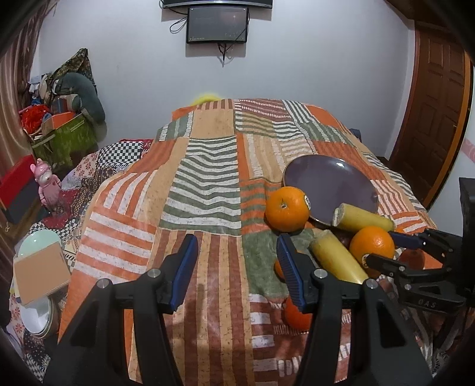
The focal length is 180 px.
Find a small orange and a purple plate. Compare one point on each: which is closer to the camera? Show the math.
Small orange: at (287, 207), depth: about 23.1 cm
Purple plate: at (330, 183), depth: about 33.2 cm
Comparison: 23.1 < 33.2
Answer: small orange
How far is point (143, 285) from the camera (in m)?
0.06
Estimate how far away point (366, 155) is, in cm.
48.6
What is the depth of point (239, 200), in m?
0.30
